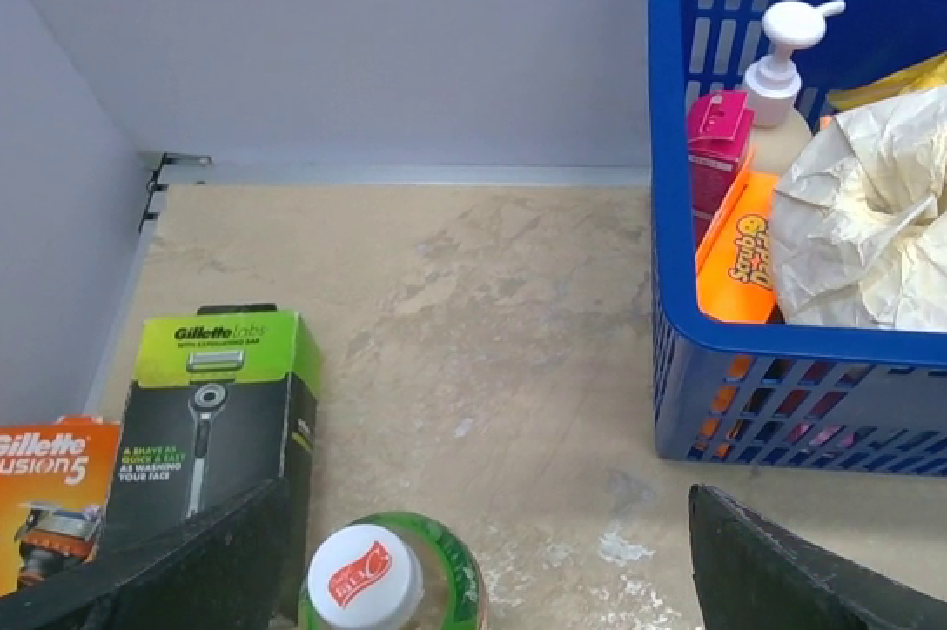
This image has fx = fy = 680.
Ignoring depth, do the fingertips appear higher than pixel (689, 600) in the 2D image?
Yes.
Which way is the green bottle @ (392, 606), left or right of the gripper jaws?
It's left for the green bottle @ (392, 606).
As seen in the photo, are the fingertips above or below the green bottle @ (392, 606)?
The fingertips appear above the green bottle @ (392, 606) in the photo.
